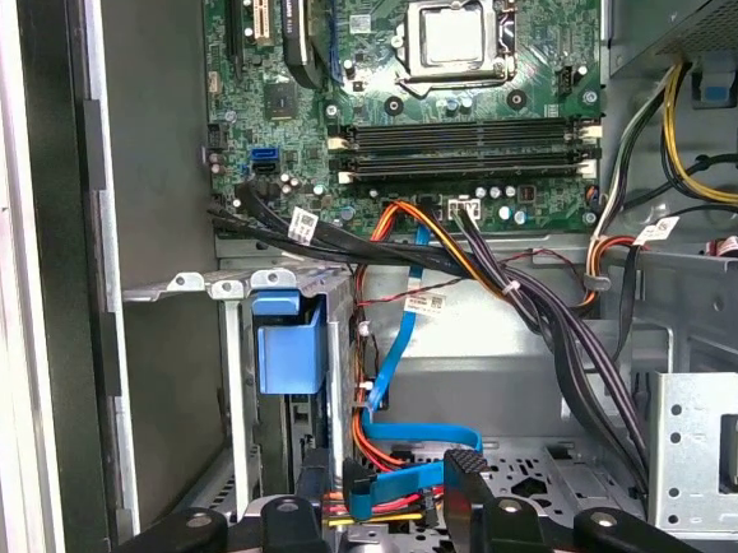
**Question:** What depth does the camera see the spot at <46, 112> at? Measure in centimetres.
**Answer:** 17.3

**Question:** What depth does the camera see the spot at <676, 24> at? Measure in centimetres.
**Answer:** 23.9

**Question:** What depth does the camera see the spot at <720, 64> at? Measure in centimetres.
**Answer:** 29.7

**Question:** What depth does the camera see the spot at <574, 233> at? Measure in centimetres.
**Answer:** 32.5

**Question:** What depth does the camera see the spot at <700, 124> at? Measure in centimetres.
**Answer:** 31.4

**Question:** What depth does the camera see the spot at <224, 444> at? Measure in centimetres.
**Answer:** 34.4

